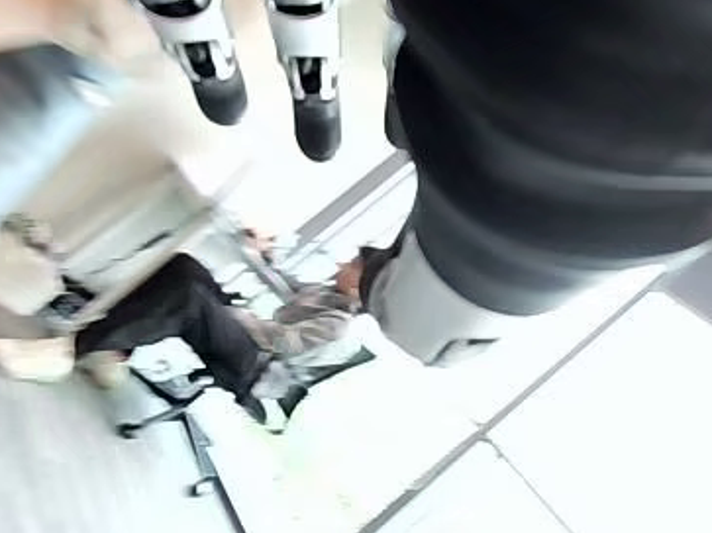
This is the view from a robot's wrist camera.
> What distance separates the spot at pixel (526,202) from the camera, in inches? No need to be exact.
Estimated at 5 inches.
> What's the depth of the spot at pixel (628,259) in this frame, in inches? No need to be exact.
Looks like 5 inches.
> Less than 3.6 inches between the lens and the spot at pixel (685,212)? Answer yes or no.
no
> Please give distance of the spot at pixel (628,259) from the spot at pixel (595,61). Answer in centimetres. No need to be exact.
~6 centimetres
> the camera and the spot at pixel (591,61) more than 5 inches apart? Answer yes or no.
no
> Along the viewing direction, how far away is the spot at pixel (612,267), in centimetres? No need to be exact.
Looks like 13 centimetres.
